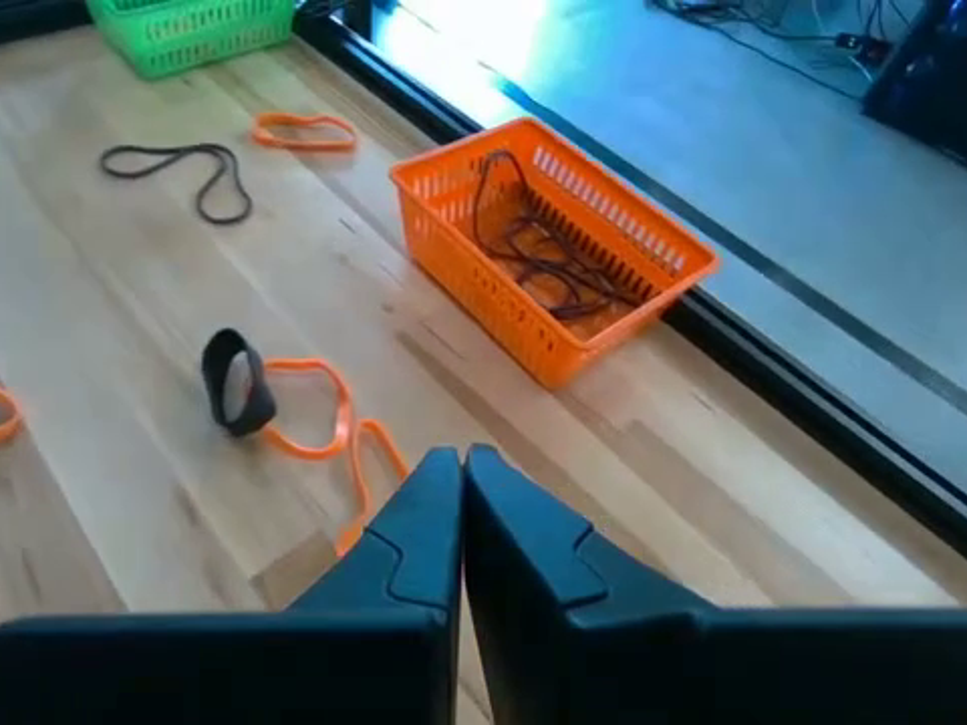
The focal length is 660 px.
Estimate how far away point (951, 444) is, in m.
1.443
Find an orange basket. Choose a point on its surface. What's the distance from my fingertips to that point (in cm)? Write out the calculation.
Where the fingertips would meet: at (469, 472), depth ≈ 10.9 cm
Orange basket: at (555, 242), depth ≈ 41.4 cm
Forward = object depth - fingertip depth = 41.4 - 10.9 = 30.5 cm
Right of the fingertips ≈ 8.3 cm
Down from the fingertips ≈ -9.3 cm
Straight-line distance = sqrt(forward^2 + right^2 + down^2) = sqrt(30.5^2 + 8.3^2 + (-9.3)^2) = 32.9 cm
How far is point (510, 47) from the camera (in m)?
2.336
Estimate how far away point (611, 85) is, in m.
2.230
